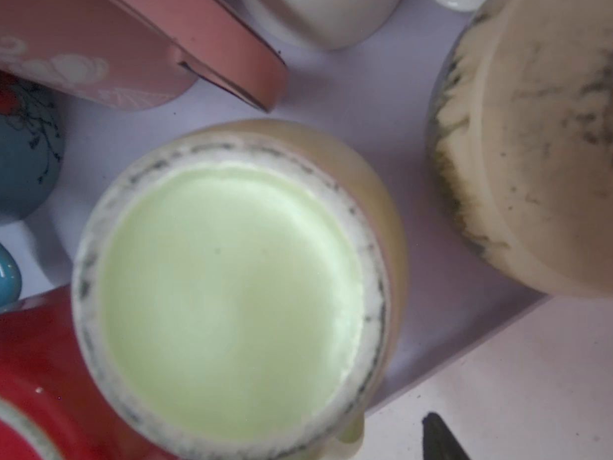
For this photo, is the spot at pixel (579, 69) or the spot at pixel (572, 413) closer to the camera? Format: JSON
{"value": "spot at pixel (579, 69)"}
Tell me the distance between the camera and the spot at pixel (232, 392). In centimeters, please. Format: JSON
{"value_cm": 6.1}
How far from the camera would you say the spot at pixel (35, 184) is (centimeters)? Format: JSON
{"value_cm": 16.6}
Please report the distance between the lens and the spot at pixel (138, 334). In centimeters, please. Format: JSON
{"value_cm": 6.3}
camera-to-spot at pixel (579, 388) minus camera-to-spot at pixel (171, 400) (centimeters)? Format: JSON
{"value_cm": 9.3}
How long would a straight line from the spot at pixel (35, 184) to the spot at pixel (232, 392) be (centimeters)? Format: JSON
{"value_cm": 15.7}
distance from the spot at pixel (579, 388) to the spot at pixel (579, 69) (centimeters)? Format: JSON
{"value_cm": 16.6}
